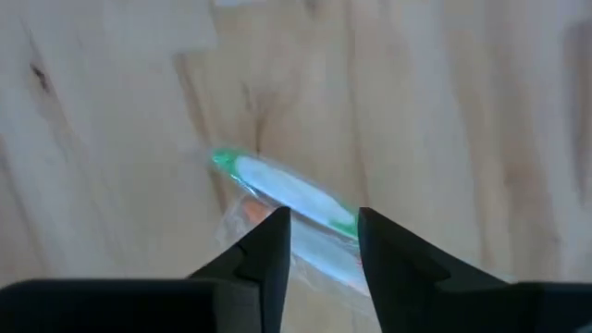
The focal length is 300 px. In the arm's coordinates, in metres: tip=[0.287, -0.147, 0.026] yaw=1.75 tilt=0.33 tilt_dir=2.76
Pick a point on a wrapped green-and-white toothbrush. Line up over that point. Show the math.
Wrapped green-and-white toothbrush: pixel (281, 189)
Spot straight below the gripper: (305, 201)
Offset right in the picture ≈ -0.011 m
Offset up in the picture ≈ 0.006 m
Picture right, in the arm's axes = (cos(yaw), sin(yaw)) = (cos(1.75), sin(1.75)) = (-0.178, 0.984)
Picture up, in the arm's axes = (-sin(yaw), cos(yaw)) = (-0.984, -0.178)
Move = offset right × picture right + offset up × picture up = -0.011 × (-0.178, 0.984) + 0.006 × (-0.984, -0.178) = (-0.004, -0.012) m
New position = tip + move = (0.287, -0.147) + (-0.004, -0.012) = (0.283, -0.159) m
Length of the move = √((-0.004)² + (-0.012)²) = 0.013 m
Lined up before the move (within 0.02 m)? 0.013 < 0.02, so yes
